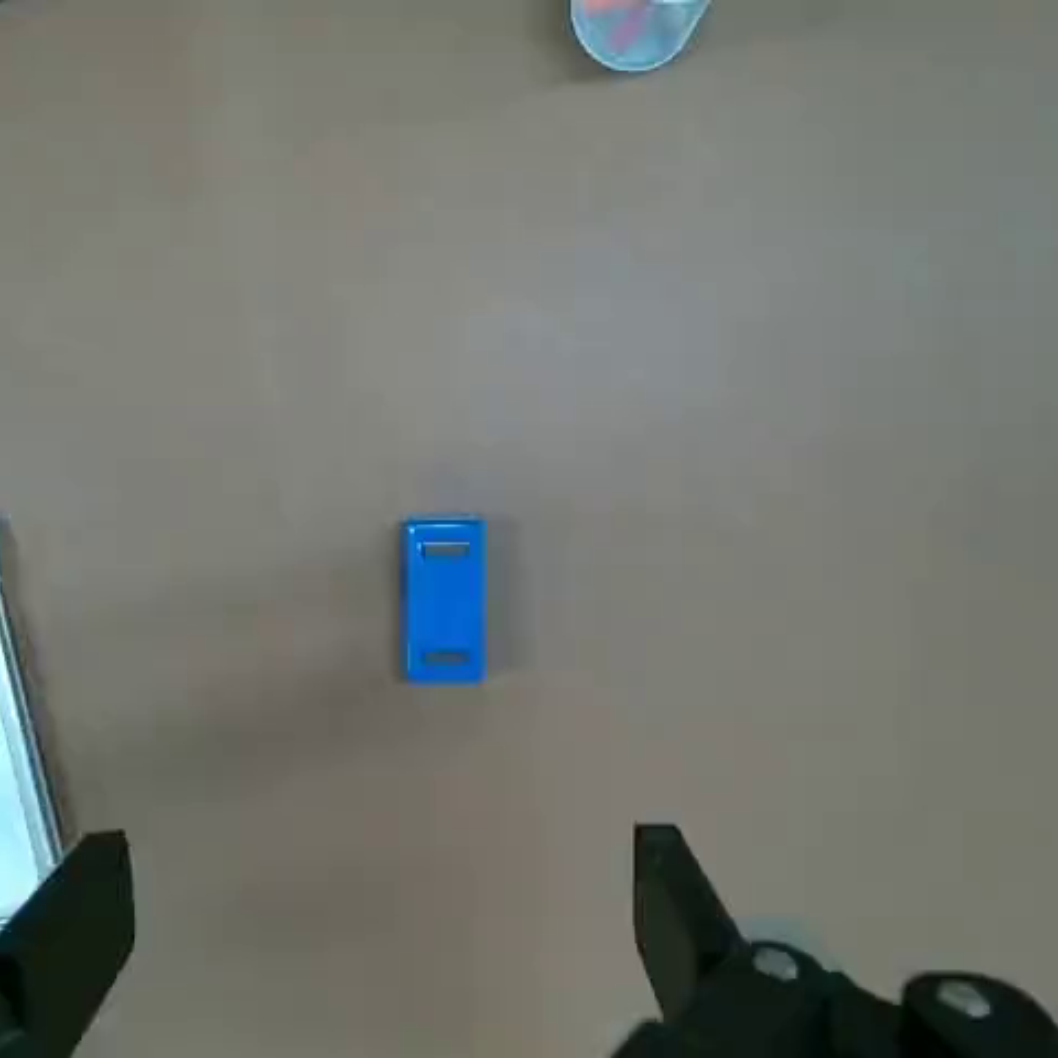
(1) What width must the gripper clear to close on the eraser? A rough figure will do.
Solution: Probably around 2 in.
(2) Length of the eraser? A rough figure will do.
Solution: I make the eraser about 4 in.
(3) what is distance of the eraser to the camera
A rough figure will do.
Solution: Around 22 in.
